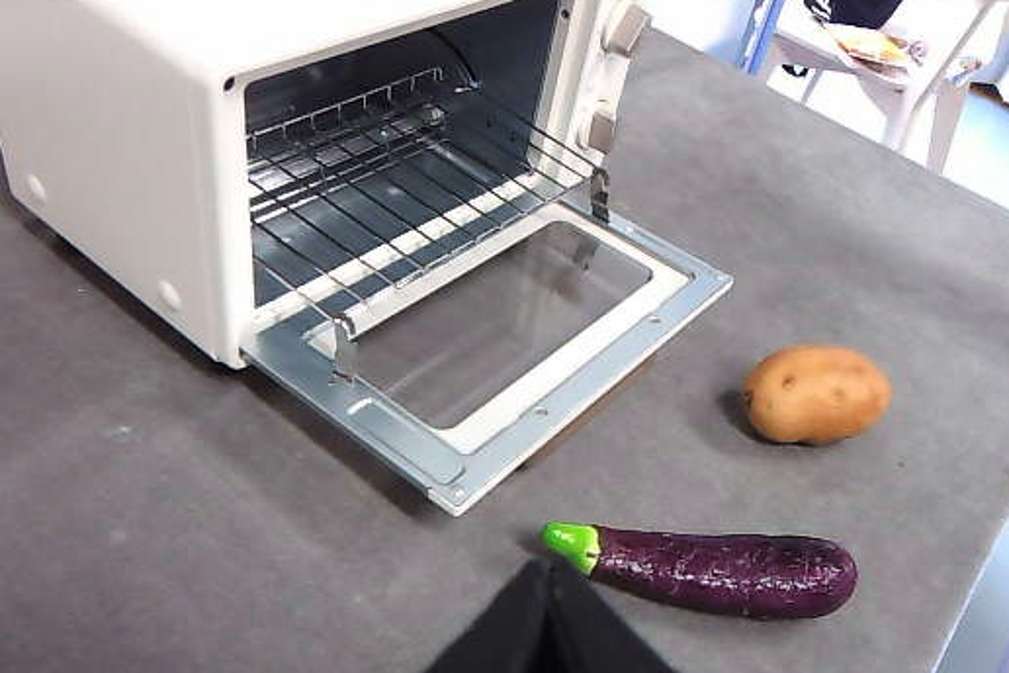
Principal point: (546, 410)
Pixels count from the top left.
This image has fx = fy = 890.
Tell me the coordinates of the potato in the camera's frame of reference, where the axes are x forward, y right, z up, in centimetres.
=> 54.3, 16.2, 1.0
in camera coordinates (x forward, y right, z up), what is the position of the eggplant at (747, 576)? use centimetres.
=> 46.0, 10.4, -8.6
